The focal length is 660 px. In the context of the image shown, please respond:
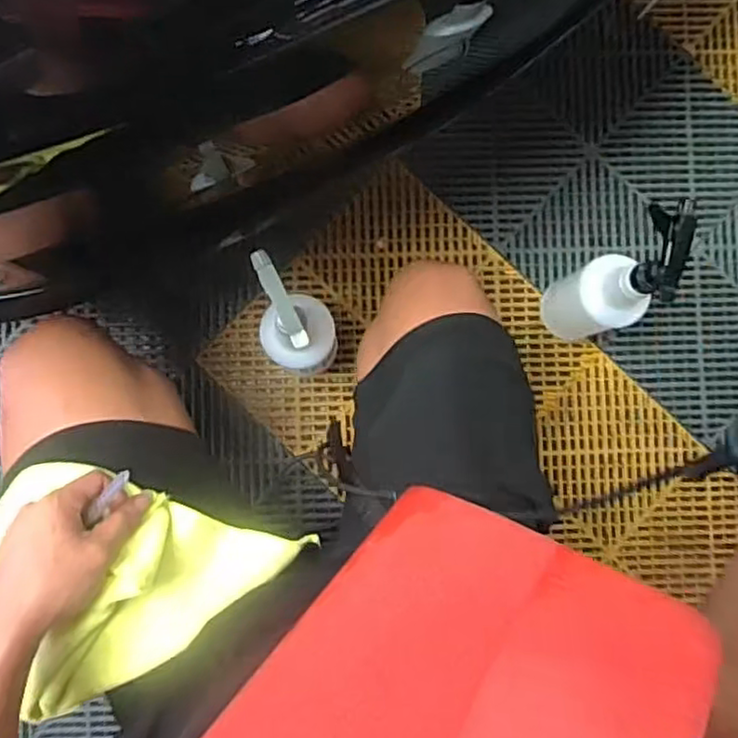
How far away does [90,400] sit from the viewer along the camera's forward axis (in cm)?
59.3

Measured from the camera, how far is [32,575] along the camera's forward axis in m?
0.462

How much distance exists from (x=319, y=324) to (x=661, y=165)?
56.2 cm

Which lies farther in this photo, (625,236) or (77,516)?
(625,236)

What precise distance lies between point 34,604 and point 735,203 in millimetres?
970

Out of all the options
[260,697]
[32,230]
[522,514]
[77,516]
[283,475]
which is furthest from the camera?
[283,475]

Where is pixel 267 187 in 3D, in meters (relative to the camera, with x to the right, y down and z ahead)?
(-0.107, -0.191, 0.695)

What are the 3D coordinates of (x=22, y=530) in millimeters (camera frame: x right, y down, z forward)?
(-255, 119, 487)

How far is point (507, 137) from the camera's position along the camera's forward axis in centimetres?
93.1

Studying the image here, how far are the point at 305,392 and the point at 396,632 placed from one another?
30.35 inches

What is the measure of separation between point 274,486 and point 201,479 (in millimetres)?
98

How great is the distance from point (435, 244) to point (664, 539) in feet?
1.675

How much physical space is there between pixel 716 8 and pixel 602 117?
0.224 m

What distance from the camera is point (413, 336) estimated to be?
2.231ft

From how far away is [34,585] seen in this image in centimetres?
45.8

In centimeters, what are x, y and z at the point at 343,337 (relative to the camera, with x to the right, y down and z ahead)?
(-3.5, -4.2, 89.9)

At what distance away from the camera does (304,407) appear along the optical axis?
0.896 m

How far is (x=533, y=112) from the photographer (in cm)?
93.4

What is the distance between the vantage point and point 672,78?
942mm

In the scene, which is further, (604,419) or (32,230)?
(604,419)

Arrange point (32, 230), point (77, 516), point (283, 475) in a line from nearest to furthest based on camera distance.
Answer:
point (77, 516) < point (32, 230) < point (283, 475)

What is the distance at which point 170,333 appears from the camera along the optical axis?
914 mm

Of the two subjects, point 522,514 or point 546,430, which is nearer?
point 522,514
